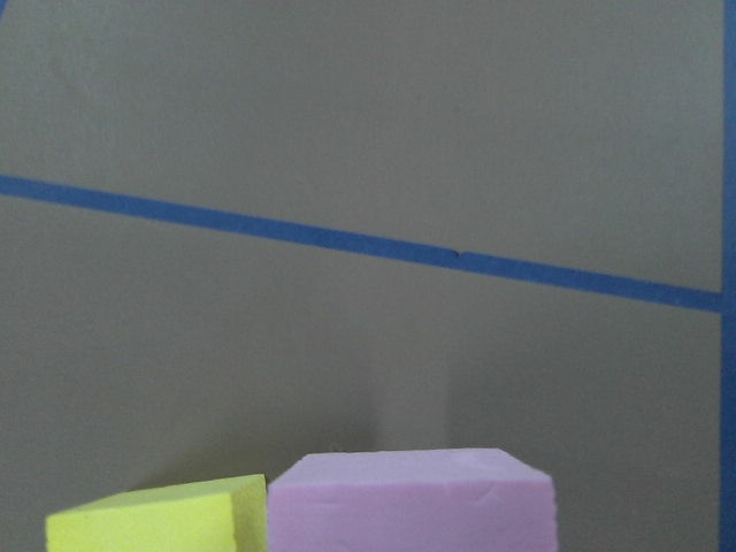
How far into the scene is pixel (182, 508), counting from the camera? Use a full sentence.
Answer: The estimated depth of pixel (182, 508) from the camera is 176 millimetres.
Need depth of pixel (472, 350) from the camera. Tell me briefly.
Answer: The camera sees pixel (472, 350) at a depth of 249 millimetres.
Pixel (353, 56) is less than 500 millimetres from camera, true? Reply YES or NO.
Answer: YES
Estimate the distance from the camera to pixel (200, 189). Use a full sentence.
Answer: From the look of it, pixel (200, 189) is 267 millimetres from the camera.
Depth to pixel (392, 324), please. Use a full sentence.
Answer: The distance from the camera to pixel (392, 324) comes out to 252 millimetres.
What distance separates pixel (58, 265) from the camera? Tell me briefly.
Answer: Pixel (58, 265) sits 258 millimetres from the camera.
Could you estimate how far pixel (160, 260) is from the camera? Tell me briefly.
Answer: Pixel (160, 260) sits 258 millimetres from the camera.
